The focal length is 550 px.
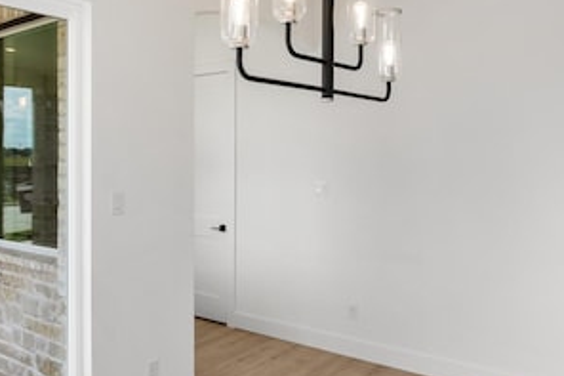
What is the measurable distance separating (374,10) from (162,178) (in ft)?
4.89

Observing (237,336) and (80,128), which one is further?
(237,336)

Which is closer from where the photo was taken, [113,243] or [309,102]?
[113,243]

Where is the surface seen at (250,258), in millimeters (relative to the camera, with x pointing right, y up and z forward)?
(-288, -627, 4858)

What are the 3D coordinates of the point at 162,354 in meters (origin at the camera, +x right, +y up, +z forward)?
(-0.67, -0.93, 3.05)

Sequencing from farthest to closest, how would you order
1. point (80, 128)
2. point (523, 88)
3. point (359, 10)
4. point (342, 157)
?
point (342, 157)
point (523, 88)
point (80, 128)
point (359, 10)

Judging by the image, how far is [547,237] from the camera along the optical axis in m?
3.51

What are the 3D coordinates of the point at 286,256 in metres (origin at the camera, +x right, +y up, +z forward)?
(0.03, -0.58, 4.64)

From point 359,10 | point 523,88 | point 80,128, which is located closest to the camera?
point 359,10

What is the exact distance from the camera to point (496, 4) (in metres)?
3.64

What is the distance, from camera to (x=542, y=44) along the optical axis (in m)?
3.50

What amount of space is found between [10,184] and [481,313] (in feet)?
9.77

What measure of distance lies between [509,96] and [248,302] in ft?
8.77

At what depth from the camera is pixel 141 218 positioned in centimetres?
292

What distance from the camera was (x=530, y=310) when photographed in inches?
140

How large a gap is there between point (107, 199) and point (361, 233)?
6.94 ft

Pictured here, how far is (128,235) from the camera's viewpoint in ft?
9.32

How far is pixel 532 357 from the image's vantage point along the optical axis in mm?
3562

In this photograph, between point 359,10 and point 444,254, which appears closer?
point 359,10

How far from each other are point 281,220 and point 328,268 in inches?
23.0

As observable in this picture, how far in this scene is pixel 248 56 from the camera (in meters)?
4.68

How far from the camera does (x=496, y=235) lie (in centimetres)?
367

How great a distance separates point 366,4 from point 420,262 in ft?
7.69
